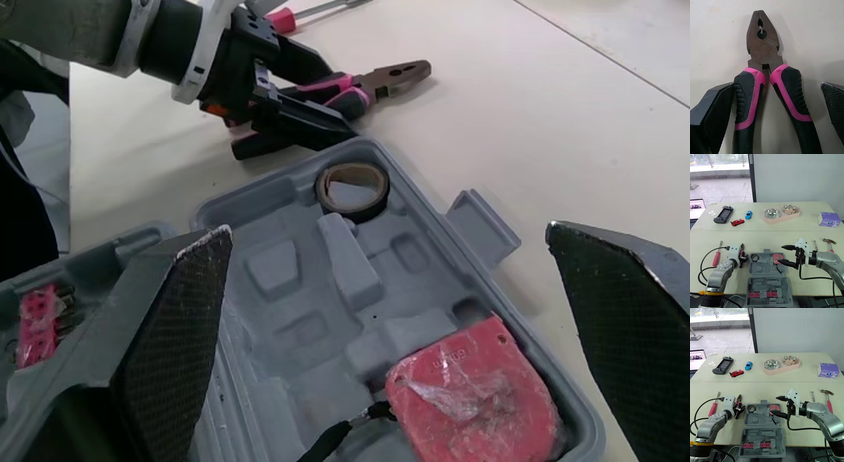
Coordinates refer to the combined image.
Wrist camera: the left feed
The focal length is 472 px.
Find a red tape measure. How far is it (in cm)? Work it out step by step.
Location: (474, 391)
Endpoints: (415, 448), (539, 375)
Apparent span = sqrt((539 - 415)^2 + (448 - 375)^2) = 144 px
Physical span: about 5.5 cm
Depth = focal length * physical span / apparent span = 472 * 5.5 / 144 = 18.0 cm
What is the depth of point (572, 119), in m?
0.29
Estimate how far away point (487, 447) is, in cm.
16.8
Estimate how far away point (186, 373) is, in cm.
7.4
